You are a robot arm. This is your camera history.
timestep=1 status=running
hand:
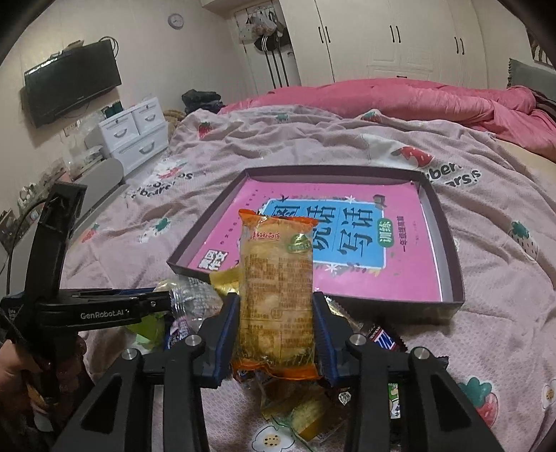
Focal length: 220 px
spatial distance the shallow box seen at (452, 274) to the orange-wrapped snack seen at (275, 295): 17.3 centimeters
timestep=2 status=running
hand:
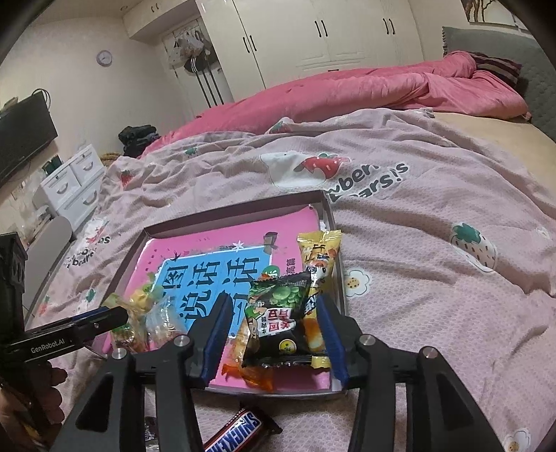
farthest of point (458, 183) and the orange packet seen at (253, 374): point (458, 183)
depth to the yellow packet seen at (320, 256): 17.5 centimeters
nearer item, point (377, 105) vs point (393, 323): point (393, 323)
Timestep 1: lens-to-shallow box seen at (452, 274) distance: 15.4 centimeters
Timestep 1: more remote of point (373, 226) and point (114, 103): point (114, 103)
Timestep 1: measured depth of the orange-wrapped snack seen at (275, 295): 10.6 centimeters
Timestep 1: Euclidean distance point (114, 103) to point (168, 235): 147.7 centimeters
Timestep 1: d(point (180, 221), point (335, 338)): 34.2 centimeters
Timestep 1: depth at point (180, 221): 35.5 centimeters
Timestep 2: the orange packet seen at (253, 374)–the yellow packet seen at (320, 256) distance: 10.6 centimeters
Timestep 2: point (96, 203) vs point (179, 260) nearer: point (179, 260)
